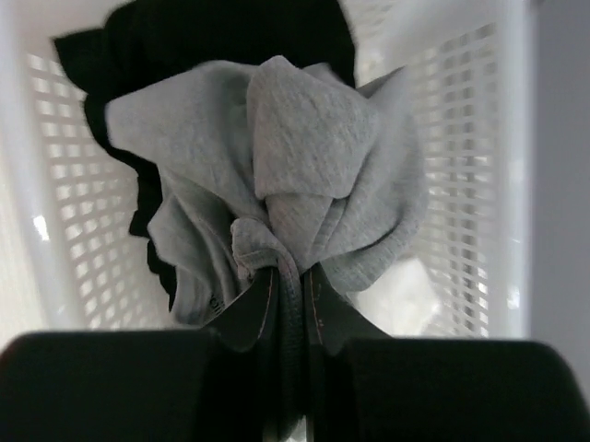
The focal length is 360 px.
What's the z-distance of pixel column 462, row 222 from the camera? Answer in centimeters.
24.2

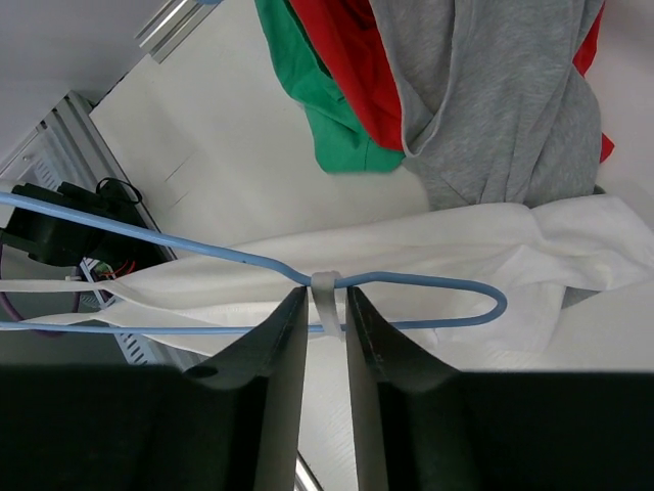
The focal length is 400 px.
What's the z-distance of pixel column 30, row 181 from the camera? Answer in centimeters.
63.5

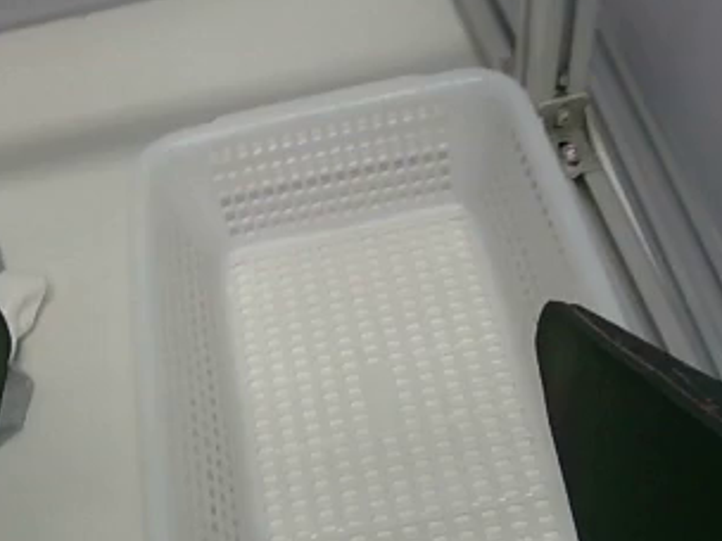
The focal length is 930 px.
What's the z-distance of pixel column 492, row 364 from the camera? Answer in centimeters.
61.2

